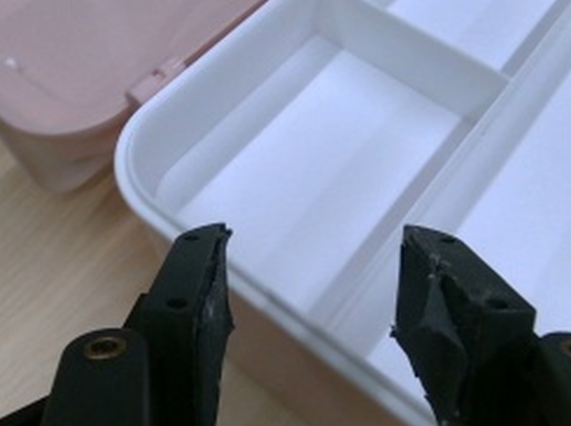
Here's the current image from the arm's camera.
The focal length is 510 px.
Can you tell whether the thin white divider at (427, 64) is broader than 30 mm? No.
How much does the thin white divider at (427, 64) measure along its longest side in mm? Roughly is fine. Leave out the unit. 70
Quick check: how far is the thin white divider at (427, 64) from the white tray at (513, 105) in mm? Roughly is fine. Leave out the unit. 39
